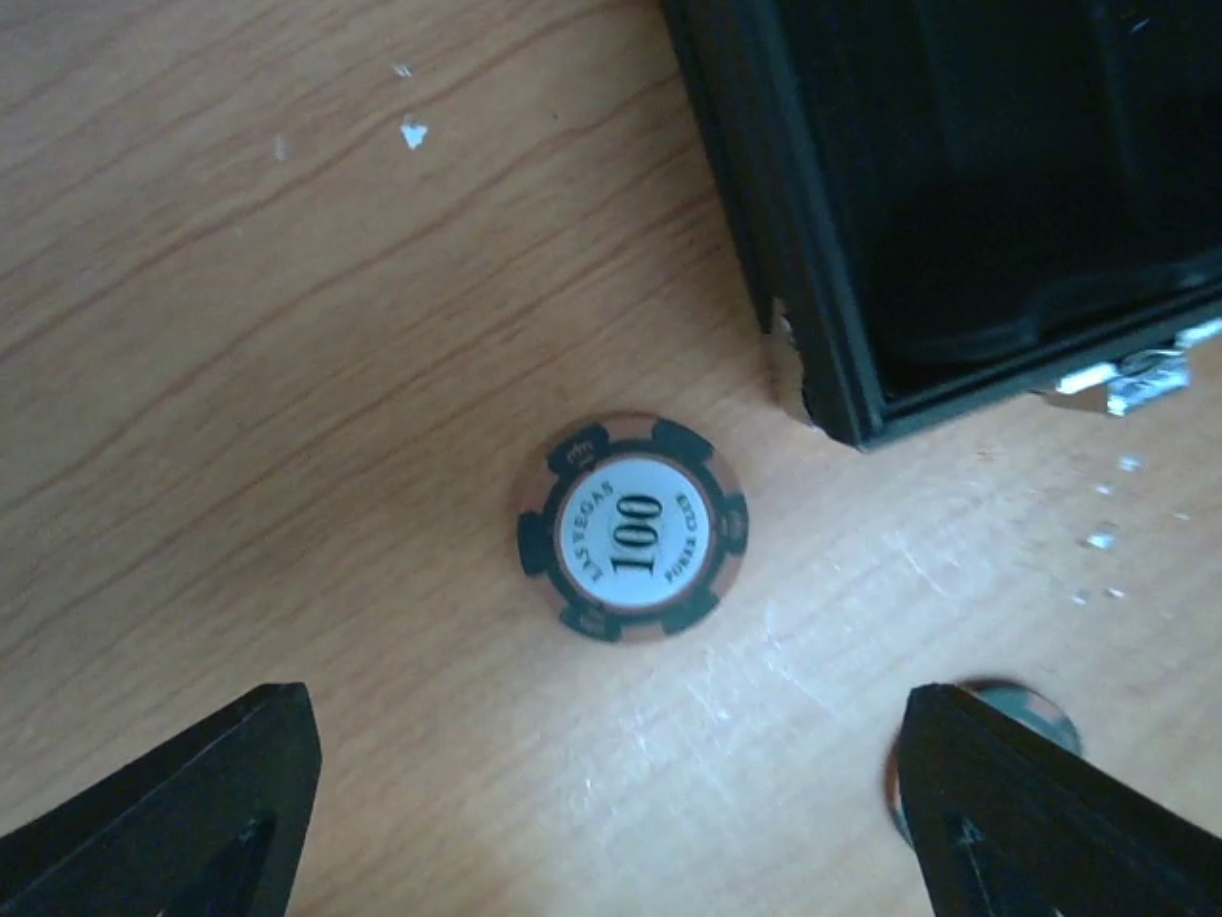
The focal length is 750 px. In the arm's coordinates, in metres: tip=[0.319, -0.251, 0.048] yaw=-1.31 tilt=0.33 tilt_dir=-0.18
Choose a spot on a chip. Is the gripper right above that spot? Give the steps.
Chip: pixel (634, 507)
Where the gripper would land: (580, 635)
Error right in the picture ~ 0.010 m
Error up in the picture ~ 0.022 m
Picture right, in the arm's axes = (cos(yaw), sin(yaw)) = (cos(-1.31), sin(-1.31)) = (0.258, -0.966)
Picture up, in the arm's axes = (-sin(yaw), cos(yaw)) = (0.966, 0.258)
Move = error right * picture right + error up * picture up = 0.010 * (0.258, -0.966) + 0.022 * (0.966, 0.258) = (0.024, -0.004) m
New position = tip + move = (0.319, -0.251) + (0.024, -0.004) = (0.343, -0.255) m
Length of the move = sqrt(0.024**2 + (-0.004)**2) = 0.024 m
Lined up (within 0.02 m)? 0.024 >= 0.02, so no
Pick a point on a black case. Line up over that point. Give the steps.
Black case: pixel (969, 186)
Where the gripper would land: (580, 635)
Error right in the picture ~ 0.061 m
Error up in the picture ~ 0.075 m
Picture right, in the arm's axes = (cos(yaw), sin(yaw)) = (cos(-1.31), sin(-1.31)) = (0.258, -0.966)
Picture up, in the arm's axes = (-sin(yaw), cos(yaw)) = (0.966, 0.258)
Move = error right * picture right + error up * picture up = 0.061 * (0.258, -0.966) + 0.075 * (0.966, 0.258) = (0.088, -0.040) m
New position = tip + move = (0.319, -0.251) + (0.088, -0.040) = (0.407, -0.291) m
Length of the move = sqrt(0.088**2 + (-0.040)**2) = 0.097 m
Already lined up (within 0.02 m)? 0.097 >= 0.02, so no
